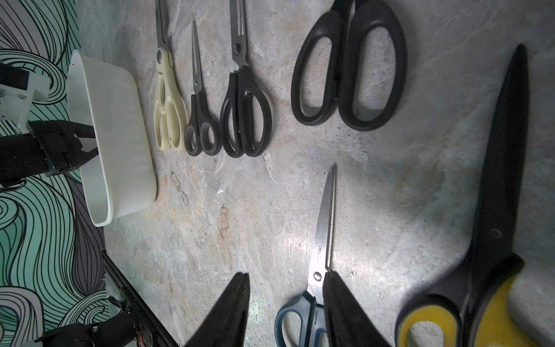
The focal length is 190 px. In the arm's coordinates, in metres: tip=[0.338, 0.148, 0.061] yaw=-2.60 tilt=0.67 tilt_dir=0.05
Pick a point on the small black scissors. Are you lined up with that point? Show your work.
Small black scissors: at (374, 15)
Spot straight below the gripper: (328, 235)
Gap right in the picture ≈ 0.022 m
Gap up in the picture ≈ 0.126 m
Picture right, in the arm's axes = (cos(yaw), sin(yaw)) = (cos(-2.60), sin(-2.60)) = (-0.857, -0.516)
Picture up, in the arm's axes = (-sin(yaw), cos(yaw)) = (0.516, -0.857)
Move = gap right · picture right + gap up · picture up = 0.022 · (-0.857, -0.516) + 0.126 · (0.516, -0.857) = (0.046, -0.119) m
New position = tip + move = (0.338, 0.148) + (0.046, -0.119) = (0.384, 0.029) m
Length of the move = √(0.046² + (-0.119)²) = 0.128 m
Lined up (within 0.02 m)? 0.128 ≥ 0.02, so no
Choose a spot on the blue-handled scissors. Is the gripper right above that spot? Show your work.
Blue-handled scissors: at (307, 305)
Spot straight below the gripper: (328, 235)
Gap right in the picture ≈ -0.014 m
Gap up in the picture ≈ -0.059 m
Picture right, in the arm's axes = (cos(yaw), sin(yaw)) = (cos(-2.60), sin(-2.60)) = (-0.857, -0.516)
Picture up, in the arm's axes = (-sin(yaw), cos(yaw)) = (0.516, -0.857)
Move = gap right · picture right + gap up · picture up = -0.014 · (-0.857, -0.516) + (-0.059) · (0.516, -0.857) = (-0.018, 0.058) m
New position = tip + move = (0.338, 0.148) + (-0.018, 0.058) = (0.320, 0.206) m
Length of the move = √((-0.018)² + 0.058²) = 0.061 m
Lined up (within 0.02 m)? 0.061 ≥ 0.02, so no
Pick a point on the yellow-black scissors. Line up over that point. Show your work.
Yellow-black scissors: at (463, 304)
Spot straight below the gripper: (328, 235)
Gap right in the picture ≈ 0.075 m
Gap up in the picture ≈ -0.013 m
Picture right, in the arm's axes = (cos(yaw), sin(yaw)) = (cos(-2.60), sin(-2.60)) = (-0.857, -0.516)
Picture up, in the arm's axes = (-sin(yaw), cos(yaw)) = (0.516, -0.857)
Move = gap right · picture right + gap up · picture up = 0.075 · (-0.857, -0.516) + (-0.013) · (0.516, -0.857) = (-0.071, -0.028) m
New position = tip + move = (0.338, 0.148) + (-0.071, -0.028) = (0.267, 0.120) m
Length of the move = √((-0.071)² + (-0.028)²) = 0.076 m
Lined up already (within 0.02 m)? 0.076 ≥ 0.02, so no
